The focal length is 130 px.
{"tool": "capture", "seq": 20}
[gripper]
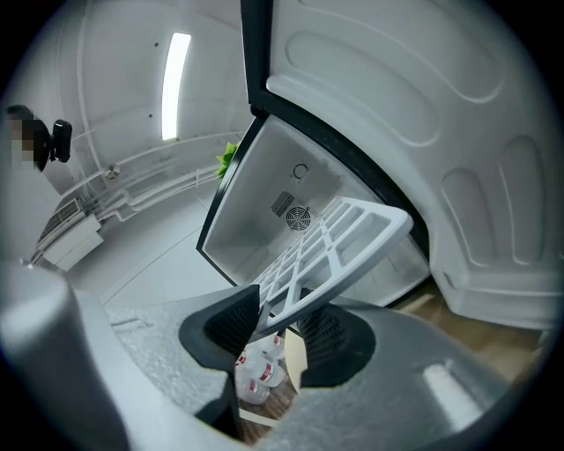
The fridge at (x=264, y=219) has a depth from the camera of 49.8cm.
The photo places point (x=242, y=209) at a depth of 37.5cm.
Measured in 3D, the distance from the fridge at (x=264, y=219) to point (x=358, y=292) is 38.8cm.
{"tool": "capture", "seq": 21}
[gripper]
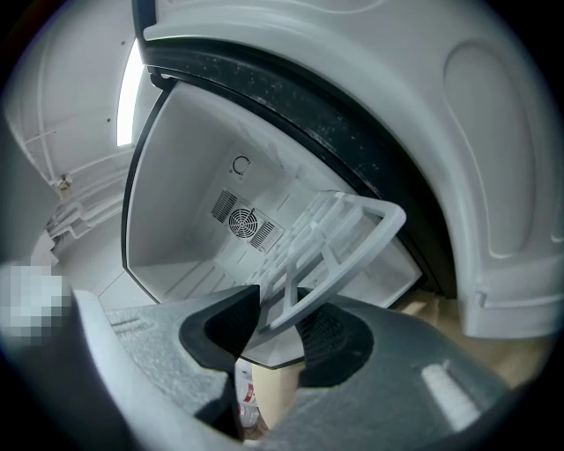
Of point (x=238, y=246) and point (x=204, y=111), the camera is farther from point (x=238, y=246).
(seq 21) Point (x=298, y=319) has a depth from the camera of 7.2cm.
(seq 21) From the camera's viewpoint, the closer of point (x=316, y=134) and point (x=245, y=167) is point (x=316, y=134).
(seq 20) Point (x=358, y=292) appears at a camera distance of 31.0cm.
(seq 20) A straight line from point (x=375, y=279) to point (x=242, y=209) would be 41.6cm long.
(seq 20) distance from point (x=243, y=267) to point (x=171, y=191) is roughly 223.5cm
